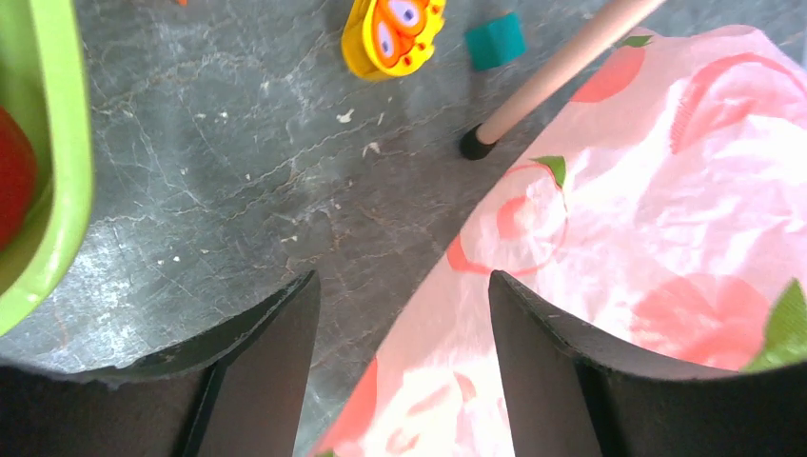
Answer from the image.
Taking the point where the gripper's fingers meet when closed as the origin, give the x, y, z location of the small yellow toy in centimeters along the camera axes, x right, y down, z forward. [-0.7, -12.1, 6.0]
